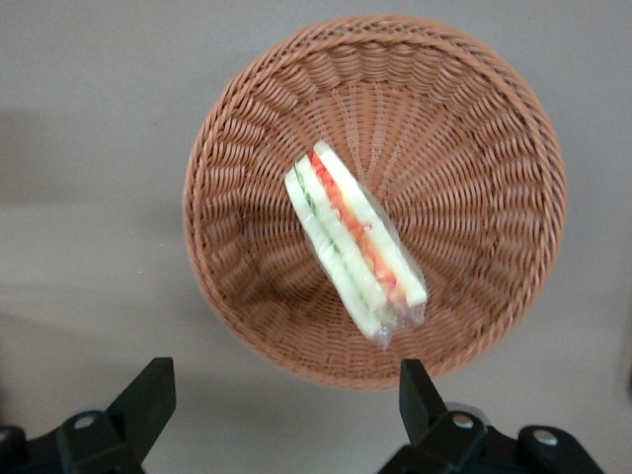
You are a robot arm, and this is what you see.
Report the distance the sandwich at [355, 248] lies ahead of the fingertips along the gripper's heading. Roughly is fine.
Around 10 centimetres
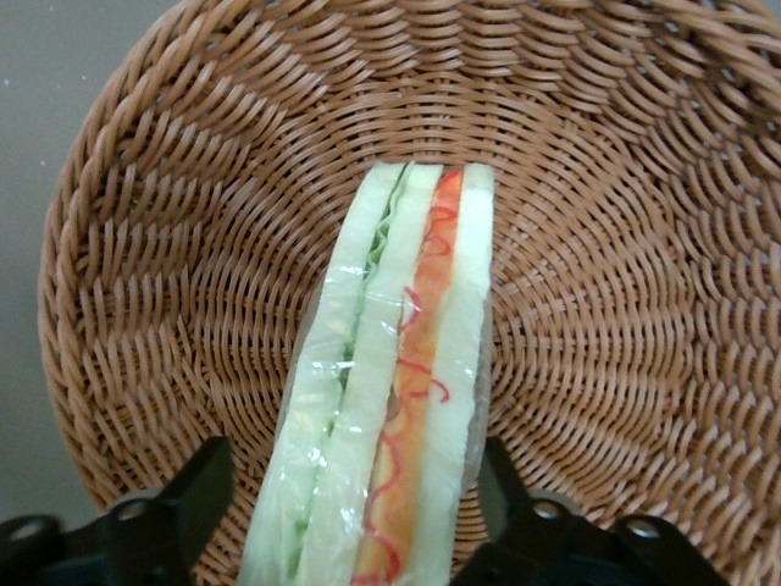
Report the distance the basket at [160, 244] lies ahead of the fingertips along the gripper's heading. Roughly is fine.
Around 4 centimetres
